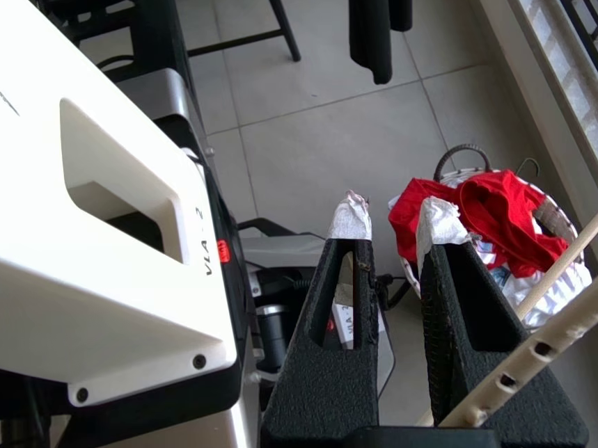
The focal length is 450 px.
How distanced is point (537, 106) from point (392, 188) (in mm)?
464

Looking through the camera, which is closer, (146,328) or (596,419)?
(146,328)

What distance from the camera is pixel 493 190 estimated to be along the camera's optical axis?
86.0cm

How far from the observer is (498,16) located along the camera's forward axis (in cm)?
129.9

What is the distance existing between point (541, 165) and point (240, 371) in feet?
3.877

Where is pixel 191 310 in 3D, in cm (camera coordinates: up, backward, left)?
(-6.3, -34.4, 7.7)

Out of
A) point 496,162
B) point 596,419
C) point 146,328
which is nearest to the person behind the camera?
point 146,328

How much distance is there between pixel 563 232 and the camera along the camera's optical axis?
0.890 meters

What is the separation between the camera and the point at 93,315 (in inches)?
10.33

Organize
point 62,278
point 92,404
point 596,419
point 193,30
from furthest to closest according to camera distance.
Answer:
point 193,30, point 596,419, point 92,404, point 62,278

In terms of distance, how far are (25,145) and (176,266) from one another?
0.141 metres

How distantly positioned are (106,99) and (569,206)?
3.961ft

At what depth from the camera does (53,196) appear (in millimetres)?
227

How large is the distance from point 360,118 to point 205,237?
1.112 m

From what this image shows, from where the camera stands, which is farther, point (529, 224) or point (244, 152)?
point (244, 152)

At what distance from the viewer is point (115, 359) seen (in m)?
0.344

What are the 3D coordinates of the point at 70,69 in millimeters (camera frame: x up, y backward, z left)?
(89, -278, 129)

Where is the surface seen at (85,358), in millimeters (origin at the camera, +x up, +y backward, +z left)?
(-91, -324, 142)

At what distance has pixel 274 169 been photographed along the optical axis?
1.437 meters

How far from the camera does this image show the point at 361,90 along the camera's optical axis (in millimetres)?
1473

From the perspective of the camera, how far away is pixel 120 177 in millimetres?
345

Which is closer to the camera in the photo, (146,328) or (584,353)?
(146,328)

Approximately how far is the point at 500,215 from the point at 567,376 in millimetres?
556
